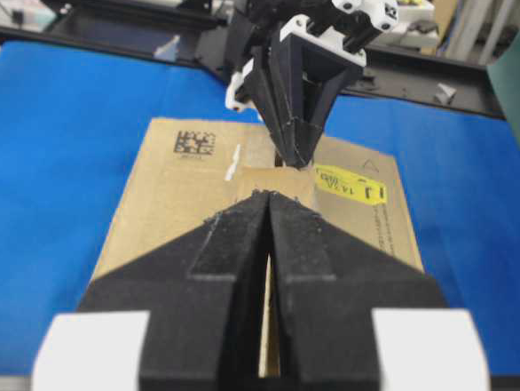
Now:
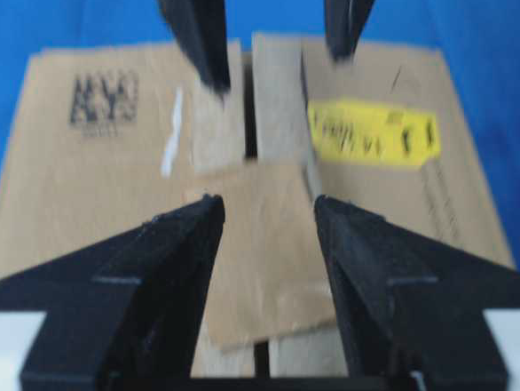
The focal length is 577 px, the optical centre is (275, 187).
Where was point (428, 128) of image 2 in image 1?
[381, 189]
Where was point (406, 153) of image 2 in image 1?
[367, 197]
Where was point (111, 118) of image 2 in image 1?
[198, 152]
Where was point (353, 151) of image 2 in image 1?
[337, 189]
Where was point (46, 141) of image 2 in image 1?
[160, 157]
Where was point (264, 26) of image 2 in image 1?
hidden
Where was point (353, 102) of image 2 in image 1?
[339, 168]
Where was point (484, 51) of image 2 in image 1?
[431, 186]
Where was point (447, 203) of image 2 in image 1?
[387, 224]
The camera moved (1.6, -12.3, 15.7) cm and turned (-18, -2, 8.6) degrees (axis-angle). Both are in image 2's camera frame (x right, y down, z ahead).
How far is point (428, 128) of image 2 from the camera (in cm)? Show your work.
Match in image 1: (381, 189)
Lens distortion: small
Corrected for the turn = (381, 189) rotated by (18, 2, -8.6) degrees = (393, -17)
Parallax in y = -17 − 128 = -145 px
Pixels from centre = -17 − 187 = -204 px
Depth = (focal length × move down − pixels from centre × move ahead) ÷ parallax = (577 × (-12.3) − (-204) × 15.7) ÷ (-145) = (-7097.1 − (-3202.8)) ÷ (-145) = -3894.3 ÷ (-145) = 26.9 cm
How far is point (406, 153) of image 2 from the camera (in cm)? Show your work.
Match in image 1: (367, 197)
Lens distortion: small
Corrected for the turn = (367, 197) rotated by (18, 2, -8.6) degrees = (379, -6)
Parallax in y = -6 − 153 = -159 px
Pixels from centre = -6 − 187 = -193 px
Depth = (focal length × move down − pixels from centre × move ahead) ÷ parallax = (577 × (-12.3) − (-193) × 15.7) ÷ (-159) = (-7097.1 − (-3030.1)) ÷ (-159) = -4067 ÷ (-159) = 25.6 cm
